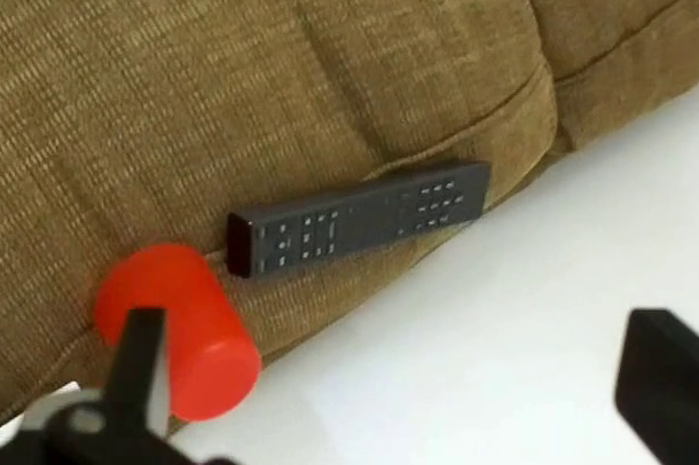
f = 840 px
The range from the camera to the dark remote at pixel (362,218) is 0.520 meters.
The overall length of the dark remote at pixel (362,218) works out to 0.185 meters.
